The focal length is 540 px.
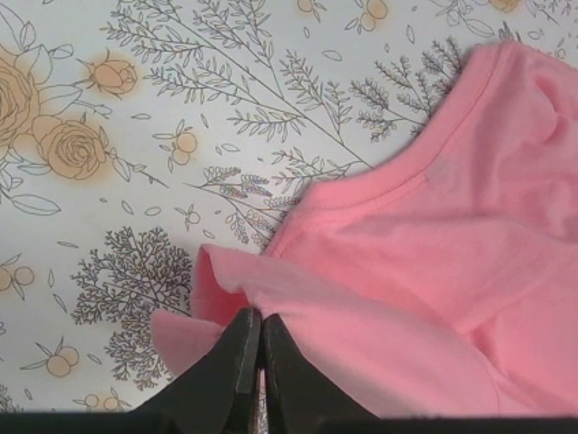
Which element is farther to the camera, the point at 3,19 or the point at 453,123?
the point at 453,123

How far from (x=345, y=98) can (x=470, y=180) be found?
88 millimetres

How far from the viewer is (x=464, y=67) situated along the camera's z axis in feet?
1.05

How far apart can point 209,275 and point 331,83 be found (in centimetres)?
12.1

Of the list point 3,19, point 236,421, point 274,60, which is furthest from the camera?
point 274,60

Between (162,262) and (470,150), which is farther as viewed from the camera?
(470,150)

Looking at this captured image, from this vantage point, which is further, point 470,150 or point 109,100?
point 470,150

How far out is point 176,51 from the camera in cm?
26.2

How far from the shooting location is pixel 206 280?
251 mm

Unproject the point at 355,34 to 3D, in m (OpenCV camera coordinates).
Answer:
(0.035, -0.097, 0.296)

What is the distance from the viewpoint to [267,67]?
0.911ft

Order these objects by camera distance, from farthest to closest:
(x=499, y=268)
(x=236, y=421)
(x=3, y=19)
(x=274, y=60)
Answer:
(x=499, y=268), (x=274, y=60), (x=3, y=19), (x=236, y=421)

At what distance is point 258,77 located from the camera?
0.28 m

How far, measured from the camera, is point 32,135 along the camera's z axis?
0.776 feet

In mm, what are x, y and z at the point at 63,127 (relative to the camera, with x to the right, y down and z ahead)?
(-103, -41, 241)

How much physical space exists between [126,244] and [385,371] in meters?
0.15

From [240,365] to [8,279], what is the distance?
174 mm

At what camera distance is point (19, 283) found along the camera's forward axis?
231 mm

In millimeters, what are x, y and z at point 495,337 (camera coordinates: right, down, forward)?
(120, 71, 312)

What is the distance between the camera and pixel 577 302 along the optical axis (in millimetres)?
336

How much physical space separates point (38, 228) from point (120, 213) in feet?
0.12

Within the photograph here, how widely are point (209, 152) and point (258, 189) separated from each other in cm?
3.1

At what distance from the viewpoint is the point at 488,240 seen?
30.7 cm
